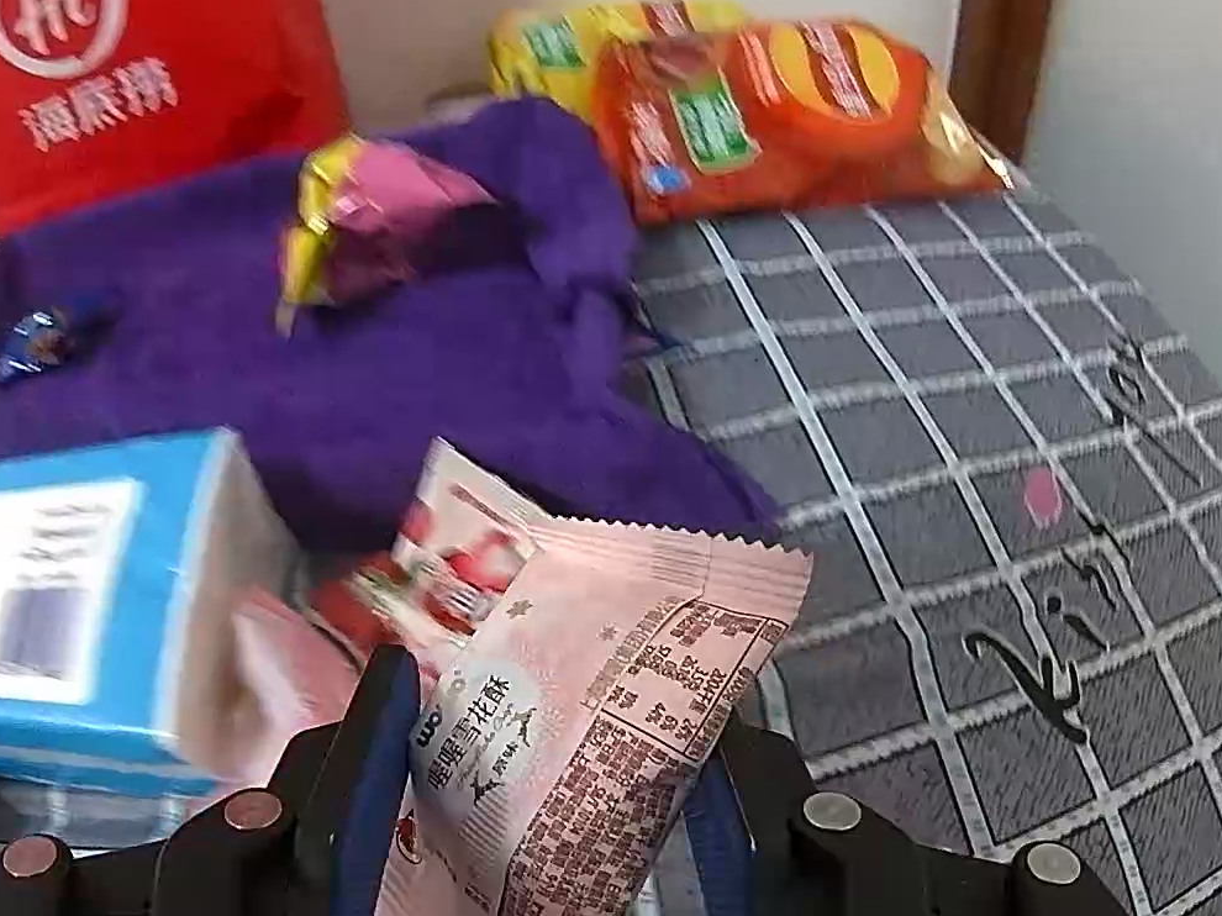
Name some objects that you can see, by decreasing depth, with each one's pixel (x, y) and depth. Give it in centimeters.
- orange snack bag: [836, 111]; 29.7 cm
- yellow snack bag: [306, 245]; 26.7 cm
- dark red snack packet: [337, 605]; 20.7 cm
- red and white snack packet: [464, 536]; 20.6 cm

